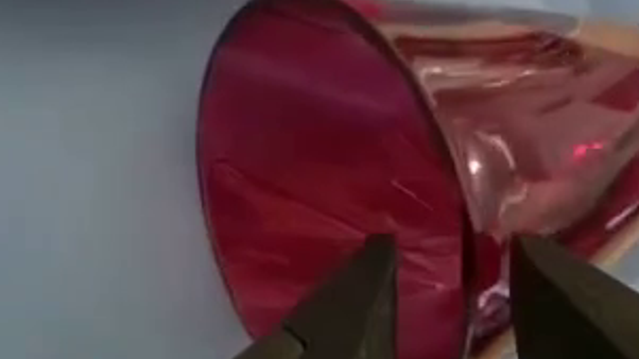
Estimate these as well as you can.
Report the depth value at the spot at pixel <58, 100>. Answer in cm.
approximately 17.7 centimeters
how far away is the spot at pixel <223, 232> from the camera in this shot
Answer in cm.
approximately 17.8 centimeters
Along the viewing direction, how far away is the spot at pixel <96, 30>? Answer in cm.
approximately 18.2 centimeters
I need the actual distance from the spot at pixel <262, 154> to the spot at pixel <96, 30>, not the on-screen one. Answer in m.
approximately 0.059 meters
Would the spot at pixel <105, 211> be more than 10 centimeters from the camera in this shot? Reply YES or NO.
YES
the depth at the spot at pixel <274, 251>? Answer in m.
approximately 0.164 meters
